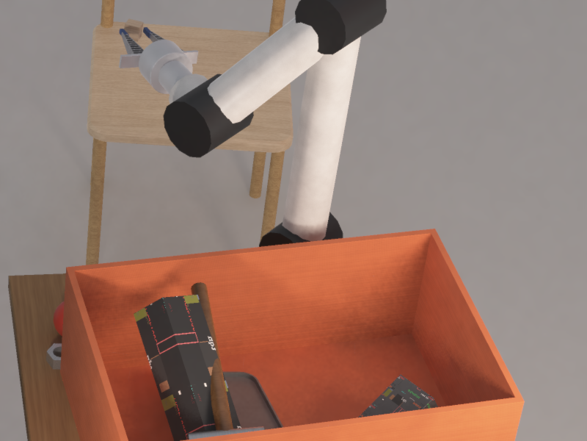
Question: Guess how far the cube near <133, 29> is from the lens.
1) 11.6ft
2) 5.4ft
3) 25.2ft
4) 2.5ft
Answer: 1) 11.6ft

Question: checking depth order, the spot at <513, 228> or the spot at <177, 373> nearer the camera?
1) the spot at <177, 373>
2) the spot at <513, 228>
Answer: 1) the spot at <177, 373>

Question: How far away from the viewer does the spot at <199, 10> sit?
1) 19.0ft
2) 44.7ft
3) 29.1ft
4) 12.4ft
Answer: 1) 19.0ft

